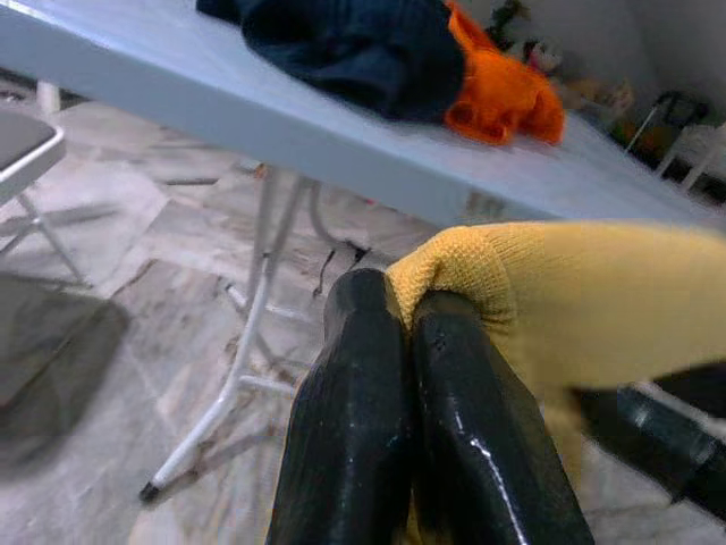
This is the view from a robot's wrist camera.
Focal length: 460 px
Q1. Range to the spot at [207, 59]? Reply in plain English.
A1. It's about 381 millimeters away.

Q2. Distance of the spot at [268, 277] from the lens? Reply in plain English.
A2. I'd say 877 millimeters.

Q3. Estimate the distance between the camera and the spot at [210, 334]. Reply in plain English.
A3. 1159 millimeters from the camera.

